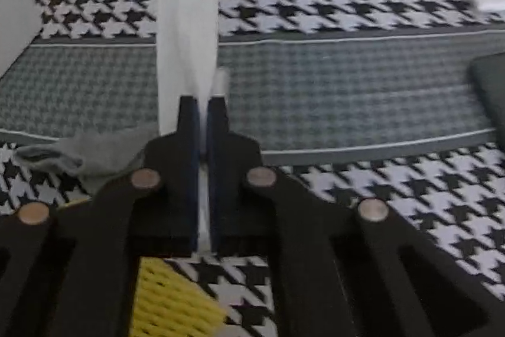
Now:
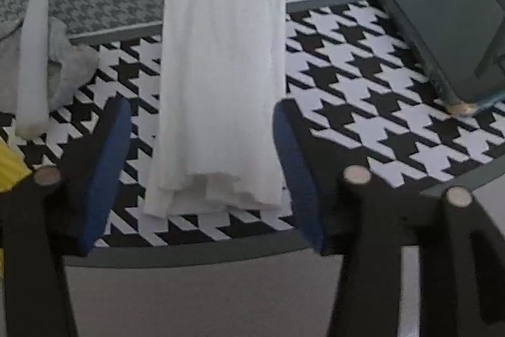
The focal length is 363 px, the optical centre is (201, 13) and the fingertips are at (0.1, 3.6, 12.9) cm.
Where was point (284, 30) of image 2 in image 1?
[432, 169]
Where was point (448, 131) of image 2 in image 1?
out of view
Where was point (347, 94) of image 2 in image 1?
[474, 230]
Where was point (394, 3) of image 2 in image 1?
out of view
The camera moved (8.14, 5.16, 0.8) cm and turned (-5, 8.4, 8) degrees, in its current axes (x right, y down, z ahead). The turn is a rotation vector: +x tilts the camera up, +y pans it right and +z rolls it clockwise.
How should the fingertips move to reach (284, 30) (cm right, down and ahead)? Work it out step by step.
Same point in image 1: (432, 169)
Lens distortion: too large to triangulate
Estimated depth ≈ 17.9 cm
Right of the camera = (x − centre x) × depth ÷ focal length = (284 − 201) × 17.9 ÷ 363 = 4.1 cm
Down from the camera = (y − centre y) × depth ÷ focal length = (30 − 13) × 17.9 ÷ 363 = 0.8 cm
From the fingertips = (right, down, depth) − fingertips = (4.1, 0.8, 17.9) − (0.1, 3.6, 12.9) = (4.0, -2.8, 5.0) cm
Would the fingertips close on that exact spot? no
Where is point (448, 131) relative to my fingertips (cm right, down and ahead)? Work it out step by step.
Same point in image 1: out of view, so can't triangulate
Estimated depth ≈ 13.0 cm
Right of the camera ≈ 11.2 cm
Down from the camera ≈ 5.4 cm
From the fingertips = (right, down, depth) − fingertips = (11.2, 5.4, 13.0) − (0.1, 3.6, 12.9) = (11.1, 1.8, 0.1) cm
Would the fingertips close on that exact spot? no
